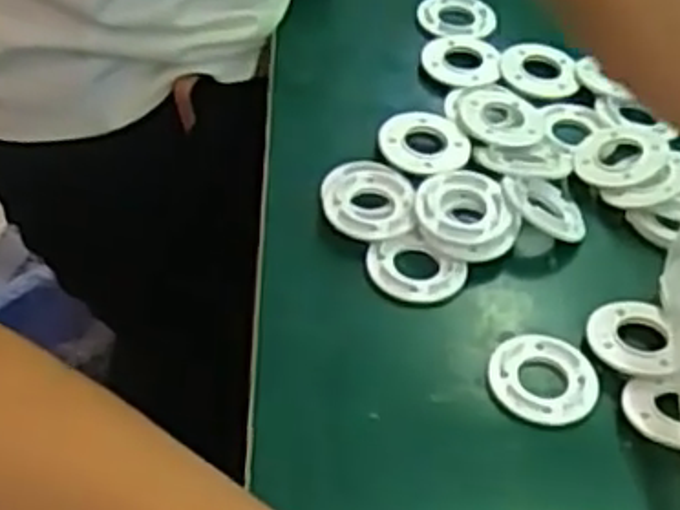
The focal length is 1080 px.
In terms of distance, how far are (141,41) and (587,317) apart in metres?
0.28

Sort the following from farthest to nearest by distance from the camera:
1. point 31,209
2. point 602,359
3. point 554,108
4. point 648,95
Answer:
point 31,209, point 554,108, point 602,359, point 648,95

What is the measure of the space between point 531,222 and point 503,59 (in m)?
0.13

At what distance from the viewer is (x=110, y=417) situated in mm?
356

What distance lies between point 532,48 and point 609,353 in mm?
212

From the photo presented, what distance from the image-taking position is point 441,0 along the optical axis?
639 mm

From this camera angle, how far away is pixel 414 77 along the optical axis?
59.3cm

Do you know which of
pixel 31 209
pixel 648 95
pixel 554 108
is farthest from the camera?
pixel 31 209

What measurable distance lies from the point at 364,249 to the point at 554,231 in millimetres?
86

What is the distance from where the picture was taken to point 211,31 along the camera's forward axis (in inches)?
23.01

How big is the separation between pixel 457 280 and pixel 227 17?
0.679ft

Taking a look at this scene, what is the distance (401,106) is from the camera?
1.874ft

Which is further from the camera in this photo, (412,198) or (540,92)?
(540,92)

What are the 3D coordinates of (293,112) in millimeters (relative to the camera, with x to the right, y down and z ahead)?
(-24, -75, 562)

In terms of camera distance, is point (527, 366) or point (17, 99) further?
point (17, 99)

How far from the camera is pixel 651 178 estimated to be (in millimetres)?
524

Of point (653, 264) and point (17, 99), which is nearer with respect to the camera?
point (653, 264)

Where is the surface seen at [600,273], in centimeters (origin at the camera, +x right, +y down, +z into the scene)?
(12.0, 0.8, 50.4)

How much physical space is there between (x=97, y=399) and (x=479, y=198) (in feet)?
0.72

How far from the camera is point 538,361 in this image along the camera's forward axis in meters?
0.46

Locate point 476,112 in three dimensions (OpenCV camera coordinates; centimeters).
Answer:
(7.0, -7.4, 56.0)

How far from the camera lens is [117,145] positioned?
63.7 centimetres

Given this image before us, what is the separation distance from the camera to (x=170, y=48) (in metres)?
0.58
